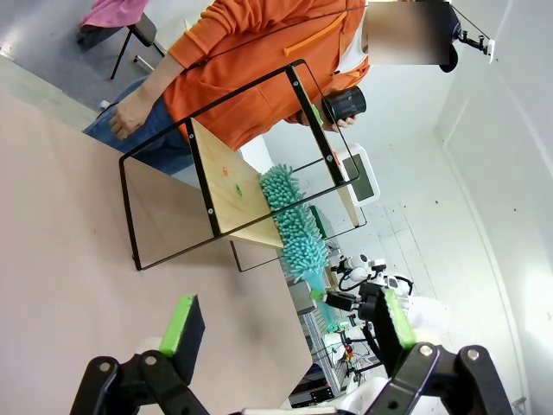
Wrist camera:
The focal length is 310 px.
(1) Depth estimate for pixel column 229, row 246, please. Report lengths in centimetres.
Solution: around 81.9 cm
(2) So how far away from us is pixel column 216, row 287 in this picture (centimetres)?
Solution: around 66.6 cm
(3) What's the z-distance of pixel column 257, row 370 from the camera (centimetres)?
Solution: around 67.5 cm
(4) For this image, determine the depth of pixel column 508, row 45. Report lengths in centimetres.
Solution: around 136.9 cm
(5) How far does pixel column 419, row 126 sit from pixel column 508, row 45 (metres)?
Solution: around 1.662 m
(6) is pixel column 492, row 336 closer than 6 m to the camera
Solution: yes
